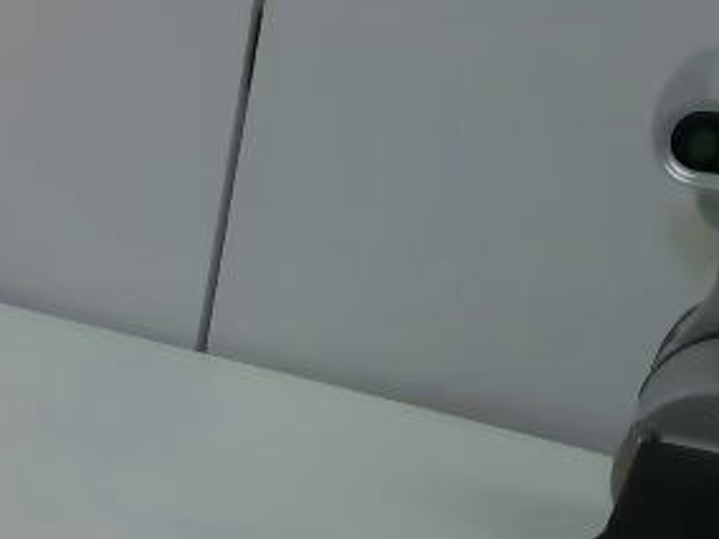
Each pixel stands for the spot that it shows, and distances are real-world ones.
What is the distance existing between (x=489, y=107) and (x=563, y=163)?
51 millimetres

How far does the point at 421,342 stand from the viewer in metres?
0.914

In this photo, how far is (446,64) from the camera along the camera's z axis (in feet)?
2.876

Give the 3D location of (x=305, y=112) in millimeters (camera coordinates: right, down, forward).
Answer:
(-32, -90, 898)

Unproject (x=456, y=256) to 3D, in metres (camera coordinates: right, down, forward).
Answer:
(0.056, -0.007, 0.900)

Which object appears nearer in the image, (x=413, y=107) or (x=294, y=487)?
(x=294, y=487)

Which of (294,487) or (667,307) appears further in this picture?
(667,307)

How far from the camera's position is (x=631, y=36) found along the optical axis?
856mm

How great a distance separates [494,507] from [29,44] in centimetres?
39.3

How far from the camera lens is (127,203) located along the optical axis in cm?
93.0

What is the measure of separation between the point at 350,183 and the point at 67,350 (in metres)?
0.191

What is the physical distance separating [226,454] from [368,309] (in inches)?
6.88

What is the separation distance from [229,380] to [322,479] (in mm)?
143

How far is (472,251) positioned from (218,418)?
183 mm

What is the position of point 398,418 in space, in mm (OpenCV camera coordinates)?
(23, 85, 880)

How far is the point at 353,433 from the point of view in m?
0.841

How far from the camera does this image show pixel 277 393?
88.4 centimetres

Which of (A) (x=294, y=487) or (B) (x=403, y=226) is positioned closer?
(A) (x=294, y=487)

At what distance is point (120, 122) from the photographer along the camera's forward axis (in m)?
0.920

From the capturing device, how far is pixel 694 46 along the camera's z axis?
2.795 feet

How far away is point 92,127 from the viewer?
3.030 feet
